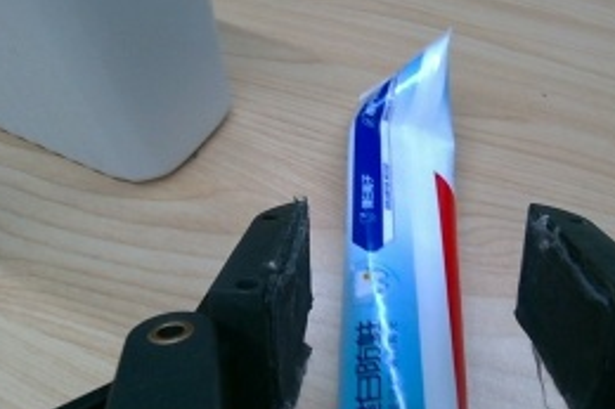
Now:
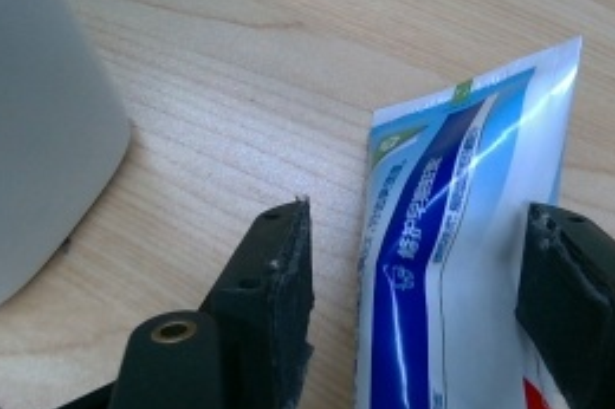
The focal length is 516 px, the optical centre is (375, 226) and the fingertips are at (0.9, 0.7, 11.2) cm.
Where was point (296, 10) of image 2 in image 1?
[317, 54]
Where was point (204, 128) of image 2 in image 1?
[267, 105]
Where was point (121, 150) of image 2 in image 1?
[224, 111]
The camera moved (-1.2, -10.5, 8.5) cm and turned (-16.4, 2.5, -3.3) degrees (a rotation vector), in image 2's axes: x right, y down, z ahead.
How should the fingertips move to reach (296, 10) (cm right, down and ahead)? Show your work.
Match in image 1: (317, 54)
Lens distortion: small
Corrected for the turn = (317, 54) rotated by (16.4, -2.5, 3.3) degrees = (299, -139)
Shift in y = -139 - 10 = -149 px
Pixels from centre = -139 - 226 = -365 px
Depth = (focal length · move down - pixels from centre · move ahead) / shift = (516 · (-10.5) - (-365) · 8.5) / (-149) = (-5418 - (-3102.5)) / (-149) = -2315.5 / (-149) = 15.5 cm
Right of the camera = (x - centre x) · depth / focal length = (296 - 375) · 15.5 / 516 = -2.4 cm
Down from the camera = (y - centre y) · depth / focal length = (10 - 226) · 15.5 / 516 = -6.5 cm
From the fingertips = (right, down, depth) - fingertips = (-2.4, -6.5, 15.5) - (0.9, 0.7, 11.2) = (-3.3, -7.2, 4.3) cm
Between the fingers? no
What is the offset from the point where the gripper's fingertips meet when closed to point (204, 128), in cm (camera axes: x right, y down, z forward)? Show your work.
Match in image 1: (267, 105)
Lens distortion: small
Corrected for the turn = (267, 105) rotated by (16.4, -2.5, 3.3) degrees = (241, -77)
Shift in y = -77 - 128 = -205 px
Pixels from centre = -77 - 226 = -303 px
Depth = (focal length · move down - pixels from centre · move ahead) / shift = (516 · (-10.5) - (-303) · 8.5) / (-205) = (-5418 - (-2575.5)) / (-205) = -2842.5 / (-205) = 13.9 cm
Right of the camera = (x - centre x) · depth / focal length = (204 - 375) · 13.9 / 516 = -4.6 cm
Down from the camera = (y - centre y) · depth / focal length = (128 - 226) · 13.9 / 516 = -2.6 cm
From the fingertips = (right, down, depth) - fingertips = (-4.6, -2.6, 13.9) - (0.9, 0.7, 11.2) = (-5.5, -3.3, 2.7) cm
Between the fingers? no
